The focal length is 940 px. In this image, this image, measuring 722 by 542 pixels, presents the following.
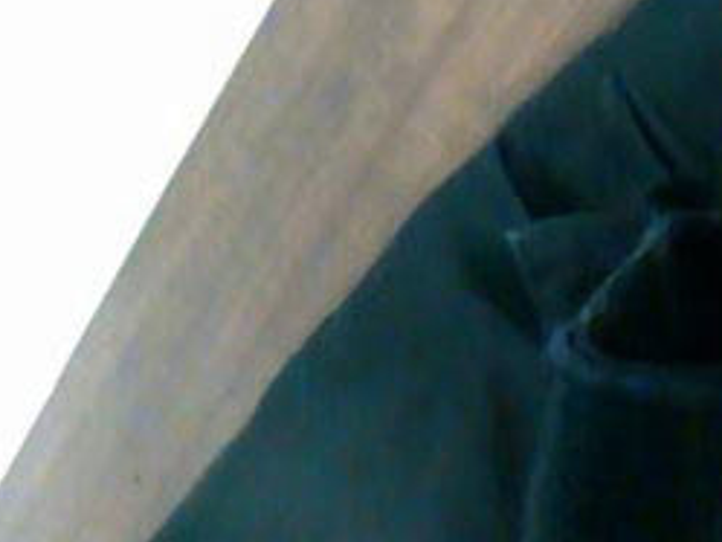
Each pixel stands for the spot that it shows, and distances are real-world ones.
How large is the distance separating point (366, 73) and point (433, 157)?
0.184 ft

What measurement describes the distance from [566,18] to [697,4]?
60 millimetres

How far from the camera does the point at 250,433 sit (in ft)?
1.488

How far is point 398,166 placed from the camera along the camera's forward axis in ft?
1.356

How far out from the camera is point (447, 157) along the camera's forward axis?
1.297 ft

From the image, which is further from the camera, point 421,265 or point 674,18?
point 421,265

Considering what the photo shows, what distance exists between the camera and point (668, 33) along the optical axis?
0.321 metres

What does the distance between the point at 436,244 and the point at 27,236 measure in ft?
0.710

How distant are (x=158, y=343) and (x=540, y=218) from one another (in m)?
0.244

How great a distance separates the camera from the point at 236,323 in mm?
473

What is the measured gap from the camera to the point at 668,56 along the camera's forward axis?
0.317 meters

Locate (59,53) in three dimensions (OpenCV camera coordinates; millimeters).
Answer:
(-121, -90, 437)

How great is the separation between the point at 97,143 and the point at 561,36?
0.230 metres

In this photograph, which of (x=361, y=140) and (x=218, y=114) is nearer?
(x=361, y=140)

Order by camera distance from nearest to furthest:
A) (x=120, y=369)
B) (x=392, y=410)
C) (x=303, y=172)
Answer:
(x=392, y=410)
(x=303, y=172)
(x=120, y=369)

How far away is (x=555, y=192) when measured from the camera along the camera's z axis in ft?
1.112

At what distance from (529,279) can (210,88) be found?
22.4 centimetres

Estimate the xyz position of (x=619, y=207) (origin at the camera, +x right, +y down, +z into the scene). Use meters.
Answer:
(0.088, -0.022, 0.313)

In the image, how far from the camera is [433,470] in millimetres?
369

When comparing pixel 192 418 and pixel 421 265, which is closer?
pixel 421 265

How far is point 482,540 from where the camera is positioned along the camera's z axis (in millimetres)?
346

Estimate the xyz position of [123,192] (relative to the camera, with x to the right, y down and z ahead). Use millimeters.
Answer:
(-114, -38, 509)

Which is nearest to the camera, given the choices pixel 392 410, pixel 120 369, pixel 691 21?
pixel 691 21
